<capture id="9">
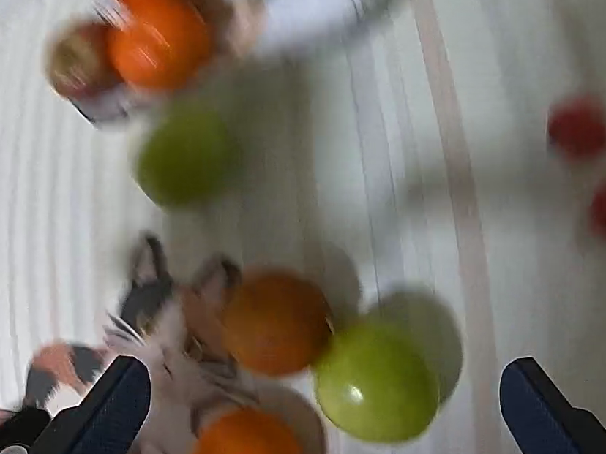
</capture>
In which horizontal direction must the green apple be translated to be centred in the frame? right
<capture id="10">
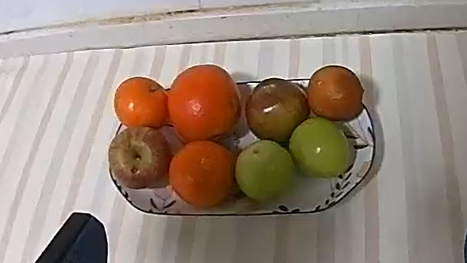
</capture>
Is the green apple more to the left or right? right
